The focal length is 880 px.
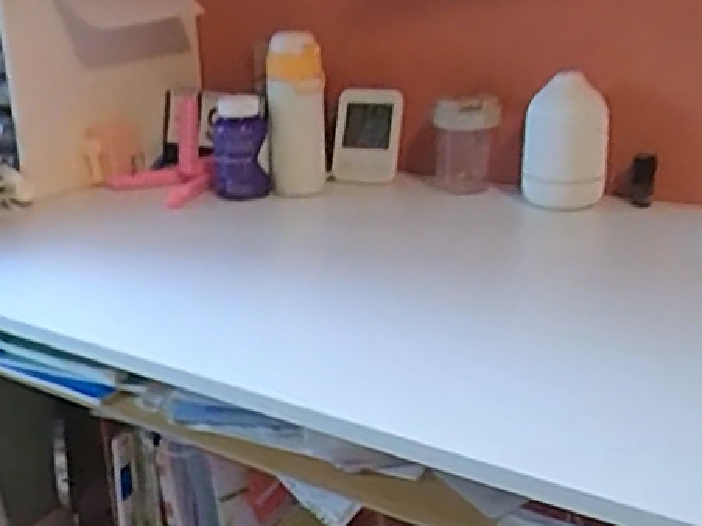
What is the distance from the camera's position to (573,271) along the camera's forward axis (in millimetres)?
985

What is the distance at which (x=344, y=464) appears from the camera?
2.560 feet

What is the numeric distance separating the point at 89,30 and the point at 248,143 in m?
0.264

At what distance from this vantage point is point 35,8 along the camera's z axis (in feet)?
3.582

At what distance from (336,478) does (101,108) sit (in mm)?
643

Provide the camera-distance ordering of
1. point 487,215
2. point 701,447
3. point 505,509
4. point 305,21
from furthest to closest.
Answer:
point 305,21
point 487,215
point 701,447
point 505,509

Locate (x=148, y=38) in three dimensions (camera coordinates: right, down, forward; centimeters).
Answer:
(-27.3, -30.3, 117.1)

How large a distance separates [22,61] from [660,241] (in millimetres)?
799

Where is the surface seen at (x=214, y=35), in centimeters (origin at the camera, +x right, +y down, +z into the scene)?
(-20.5, -34.2, 130.7)

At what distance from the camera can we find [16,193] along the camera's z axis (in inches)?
42.08

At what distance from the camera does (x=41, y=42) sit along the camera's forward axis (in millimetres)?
1110

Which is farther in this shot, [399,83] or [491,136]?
[399,83]

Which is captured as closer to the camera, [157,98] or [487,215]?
[487,215]

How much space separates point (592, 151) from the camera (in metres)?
0.914

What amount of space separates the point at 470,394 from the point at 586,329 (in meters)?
0.172

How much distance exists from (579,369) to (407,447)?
509 millimetres

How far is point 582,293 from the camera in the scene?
0.983 meters

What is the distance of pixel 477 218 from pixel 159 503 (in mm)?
653

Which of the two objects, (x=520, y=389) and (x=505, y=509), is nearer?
(x=505, y=509)

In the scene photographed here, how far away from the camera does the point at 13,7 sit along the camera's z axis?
1094 millimetres

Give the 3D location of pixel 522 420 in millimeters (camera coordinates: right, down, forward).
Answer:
(203, 188, 1071)

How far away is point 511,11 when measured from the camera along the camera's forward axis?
96.3cm

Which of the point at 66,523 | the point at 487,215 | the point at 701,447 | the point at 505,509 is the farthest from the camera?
the point at 66,523
